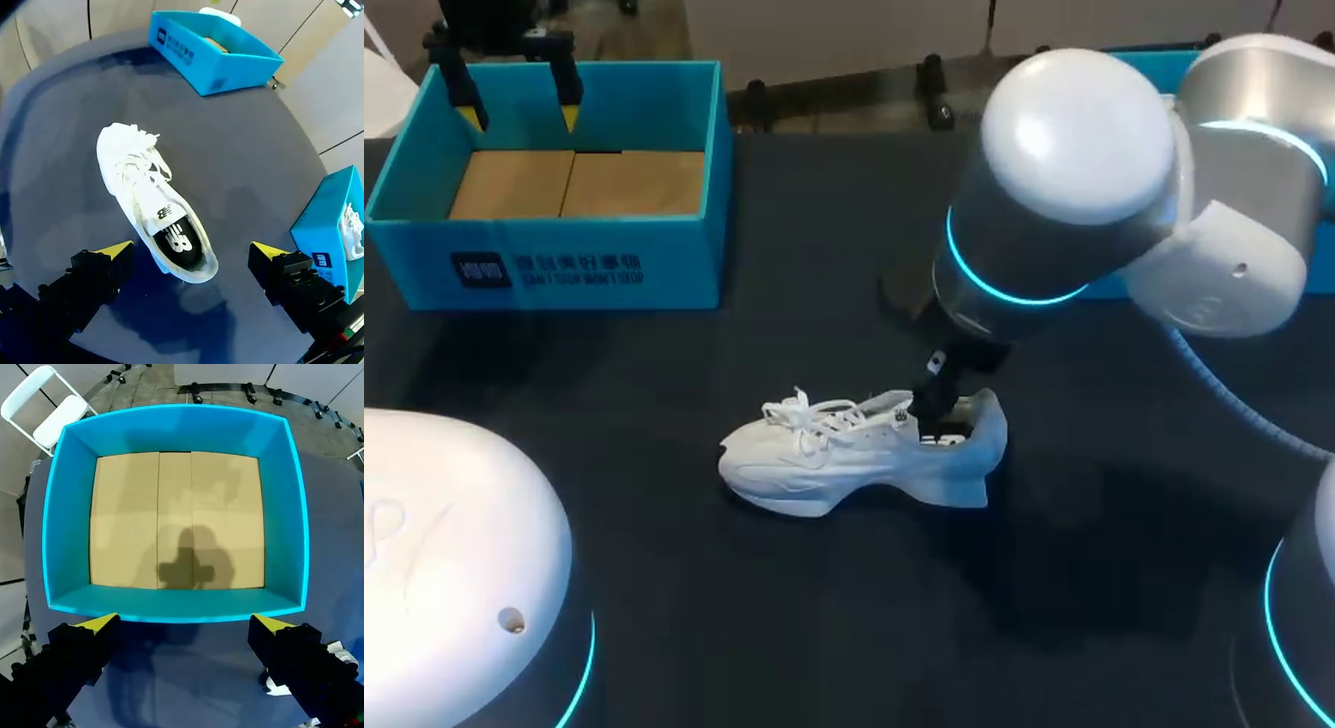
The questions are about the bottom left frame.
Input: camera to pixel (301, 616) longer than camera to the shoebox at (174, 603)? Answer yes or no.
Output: Yes
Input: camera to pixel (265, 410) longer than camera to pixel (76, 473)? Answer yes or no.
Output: Yes
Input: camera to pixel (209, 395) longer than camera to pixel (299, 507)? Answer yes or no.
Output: Yes
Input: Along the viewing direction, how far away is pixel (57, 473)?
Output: About 22.0 cm from the camera.
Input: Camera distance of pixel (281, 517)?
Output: 26.6 cm.
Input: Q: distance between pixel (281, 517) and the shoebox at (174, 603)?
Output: The distance is about 22.0 cm.
